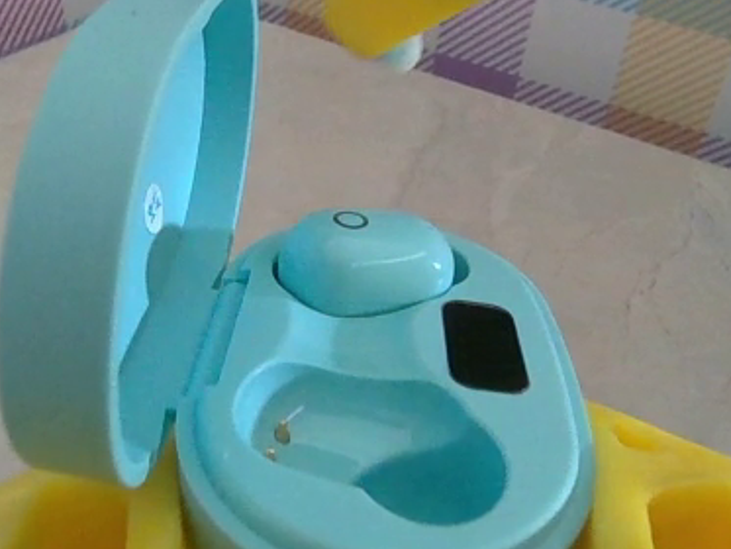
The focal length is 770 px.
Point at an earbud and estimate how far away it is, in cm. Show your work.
Pixel: (349, 263)
Edge pixels: (279, 263), (453, 263)
Size in the image = 453 - 279 = 174 px
True size: about 2.0 cm
Depth = focal length * true size / size in the image = 770 * 2.0 / 174 = 8.9 cm
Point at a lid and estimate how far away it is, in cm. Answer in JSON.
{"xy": [124, 210], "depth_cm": 5.3}
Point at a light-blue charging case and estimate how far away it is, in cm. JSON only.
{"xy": [406, 465], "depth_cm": 7.2}
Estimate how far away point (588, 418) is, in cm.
7.4
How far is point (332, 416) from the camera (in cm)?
7.5
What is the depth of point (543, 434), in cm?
7.0
